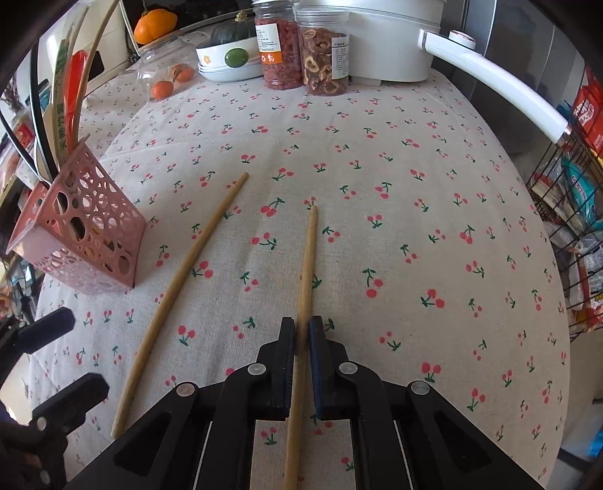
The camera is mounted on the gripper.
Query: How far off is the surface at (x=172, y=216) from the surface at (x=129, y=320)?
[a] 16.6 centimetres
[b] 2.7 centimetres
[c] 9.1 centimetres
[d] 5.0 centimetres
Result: c
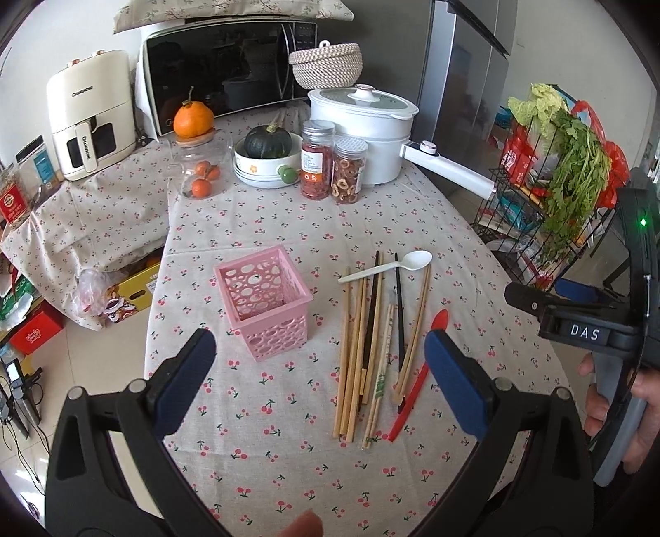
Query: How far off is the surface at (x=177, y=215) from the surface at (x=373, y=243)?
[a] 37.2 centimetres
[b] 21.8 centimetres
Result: a
